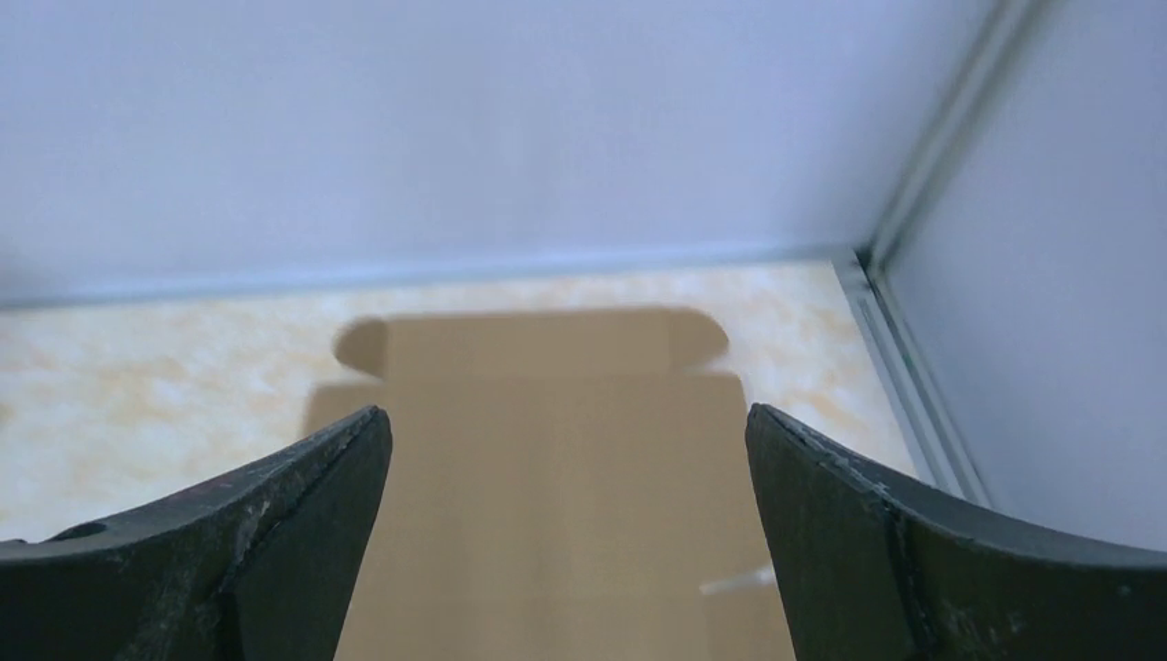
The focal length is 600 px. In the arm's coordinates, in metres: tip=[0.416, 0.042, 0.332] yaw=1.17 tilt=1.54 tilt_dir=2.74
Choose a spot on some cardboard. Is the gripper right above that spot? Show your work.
Cardboard: pixel (569, 510)
Spot straight below the gripper: (583, 658)
Gap right in the image: about -0.011 m
Gap up in the image: about 0.103 m
Image right, in the arm's axes = (cos(yaw), sin(yaw)) = (cos(1.17), sin(1.17)) = (0.390, 0.921)
Image up, in the arm's axes = (-sin(yaw), cos(yaw)) = (-0.921, 0.390)
Move = gap right * image right + gap up * image up = -0.011 * (0.390, 0.921) + 0.103 * (-0.921, 0.390) = (-0.099, 0.030) m
Goal = tip + move = (0.416, 0.042) + (-0.099, 0.030) = (0.317, 0.072) m
Distance to move = sqrt((-0.099)^2 + 0.030^2) = 0.103 m
Lined up (within 0.02 m)? 0.103 >= 0.02, so no
